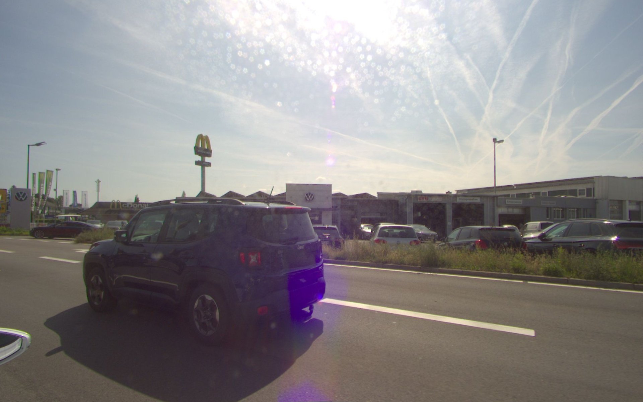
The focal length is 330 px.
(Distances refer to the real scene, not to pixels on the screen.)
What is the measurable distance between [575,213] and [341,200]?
3076 centimetres

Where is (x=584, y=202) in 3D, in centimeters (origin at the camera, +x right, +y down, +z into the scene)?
(3318, -54, 4148)

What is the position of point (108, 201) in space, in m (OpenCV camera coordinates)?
(-31.68, -0.76, 48.70)

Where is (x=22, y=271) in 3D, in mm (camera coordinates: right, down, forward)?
(-7935, 1638, 8718)

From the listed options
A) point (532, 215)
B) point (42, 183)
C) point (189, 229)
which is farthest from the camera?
point (42, 183)

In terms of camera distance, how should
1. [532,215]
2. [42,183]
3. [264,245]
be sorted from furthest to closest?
[42,183] > [532,215] > [264,245]

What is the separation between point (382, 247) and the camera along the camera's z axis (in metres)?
9.74

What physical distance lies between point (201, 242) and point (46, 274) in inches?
280

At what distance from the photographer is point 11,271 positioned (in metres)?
8.72

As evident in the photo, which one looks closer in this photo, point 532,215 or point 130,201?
point 532,215

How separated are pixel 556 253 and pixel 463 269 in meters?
2.03

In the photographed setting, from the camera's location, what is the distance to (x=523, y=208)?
124 ft

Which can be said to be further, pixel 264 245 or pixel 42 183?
pixel 42 183

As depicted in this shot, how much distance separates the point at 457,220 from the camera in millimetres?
40542

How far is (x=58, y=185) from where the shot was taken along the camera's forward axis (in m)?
42.9

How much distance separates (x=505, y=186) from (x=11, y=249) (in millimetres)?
61534

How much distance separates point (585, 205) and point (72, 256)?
51.5 metres

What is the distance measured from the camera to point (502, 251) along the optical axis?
26.4 feet

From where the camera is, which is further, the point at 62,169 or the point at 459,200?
the point at 62,169

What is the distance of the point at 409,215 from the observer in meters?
33.2

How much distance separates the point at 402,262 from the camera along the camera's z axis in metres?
8.72

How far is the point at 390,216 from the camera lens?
120 ft

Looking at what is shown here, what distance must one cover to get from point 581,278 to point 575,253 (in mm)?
882
